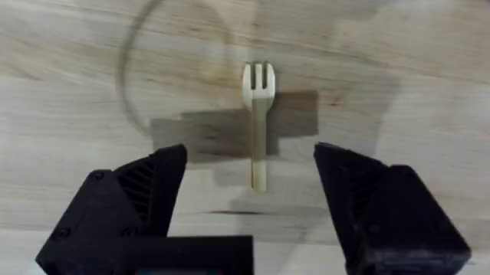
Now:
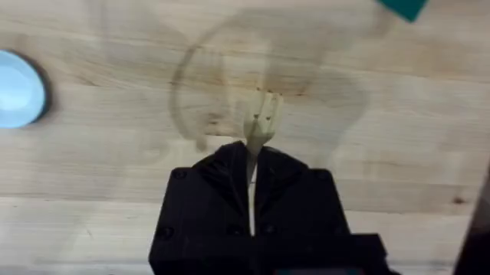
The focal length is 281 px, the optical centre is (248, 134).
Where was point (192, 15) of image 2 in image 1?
out of view
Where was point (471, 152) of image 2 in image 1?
out of view
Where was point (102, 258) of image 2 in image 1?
out of view
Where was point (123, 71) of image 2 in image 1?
[76, 60]
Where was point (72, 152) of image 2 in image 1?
[8, 170]
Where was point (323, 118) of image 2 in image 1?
[361, 136]
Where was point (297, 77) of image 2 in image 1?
[333, 80]
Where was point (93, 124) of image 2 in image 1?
[37, 134]
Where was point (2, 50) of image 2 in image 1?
out of view
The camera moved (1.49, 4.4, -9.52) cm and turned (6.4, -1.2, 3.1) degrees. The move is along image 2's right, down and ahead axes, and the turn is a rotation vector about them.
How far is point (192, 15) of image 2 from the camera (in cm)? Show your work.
In image 1: out of view, so can't triangulate
Depth by eye: about 29.4 cm
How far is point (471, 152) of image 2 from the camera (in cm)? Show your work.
In image 1: out of view, so can't triangulate
Depth by eye: about 37.5 cm
